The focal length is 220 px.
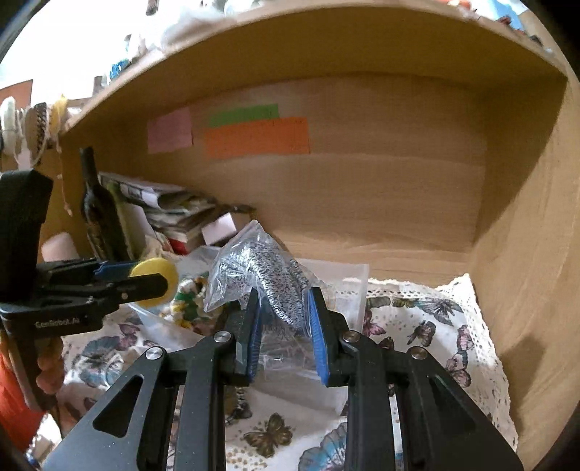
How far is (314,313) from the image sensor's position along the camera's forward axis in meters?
0.097

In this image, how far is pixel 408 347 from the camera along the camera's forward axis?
0.708 ft

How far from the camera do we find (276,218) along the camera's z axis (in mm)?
420

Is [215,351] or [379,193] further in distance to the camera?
[379,193]

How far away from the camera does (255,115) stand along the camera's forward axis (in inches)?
13.64

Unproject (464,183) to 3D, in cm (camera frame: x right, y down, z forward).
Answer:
(30.2, -9.5, 27.6)

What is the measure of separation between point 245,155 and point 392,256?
1.067 feet

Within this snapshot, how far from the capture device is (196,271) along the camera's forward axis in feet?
1.084

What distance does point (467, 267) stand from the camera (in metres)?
0.317

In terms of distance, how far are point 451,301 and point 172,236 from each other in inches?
18.69

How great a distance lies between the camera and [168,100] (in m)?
0.302

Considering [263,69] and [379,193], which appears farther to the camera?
[379,193]

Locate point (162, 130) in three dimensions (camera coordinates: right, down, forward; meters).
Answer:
(-0.273, -0.249, 0.409)

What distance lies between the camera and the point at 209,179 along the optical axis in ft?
1.409

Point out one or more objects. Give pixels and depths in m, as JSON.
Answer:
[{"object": "dark bottle", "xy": [98, 207], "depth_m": 0.284}, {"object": "butterfly-print cloth", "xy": [428, 326], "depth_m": 0.233}, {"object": "wooden alcove", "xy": [381, 188], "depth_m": 0.336}]

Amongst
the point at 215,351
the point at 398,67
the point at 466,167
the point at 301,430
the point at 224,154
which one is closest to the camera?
the point at 215,351

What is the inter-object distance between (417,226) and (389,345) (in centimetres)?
21.5

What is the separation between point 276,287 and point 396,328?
21.5cm
